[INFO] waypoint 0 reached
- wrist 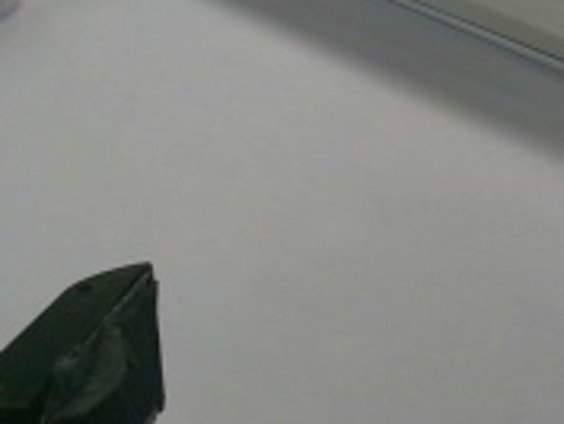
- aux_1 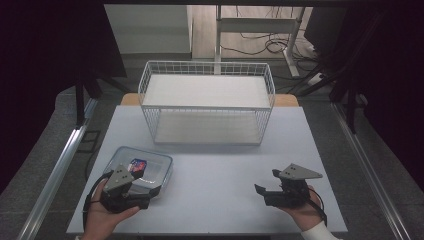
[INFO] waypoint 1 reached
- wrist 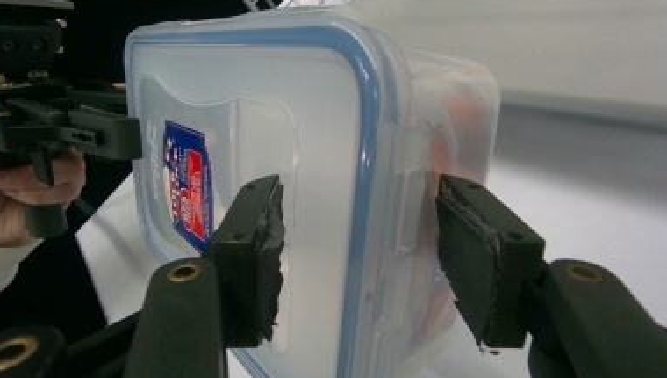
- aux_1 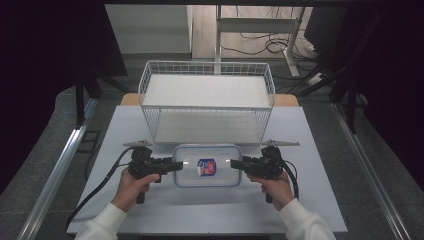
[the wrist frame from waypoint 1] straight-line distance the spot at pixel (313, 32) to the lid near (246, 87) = 1.7 inches
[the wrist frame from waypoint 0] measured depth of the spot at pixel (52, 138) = 11.4 inches
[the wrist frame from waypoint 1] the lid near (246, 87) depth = 4.8 inches
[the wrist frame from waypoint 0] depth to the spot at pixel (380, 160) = 10.2 inches
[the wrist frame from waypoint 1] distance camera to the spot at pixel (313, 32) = 3.3 inches
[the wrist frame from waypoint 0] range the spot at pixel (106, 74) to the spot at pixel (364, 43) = 4.4 inches
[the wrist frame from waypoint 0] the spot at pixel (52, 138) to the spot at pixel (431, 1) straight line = 6.6 inches
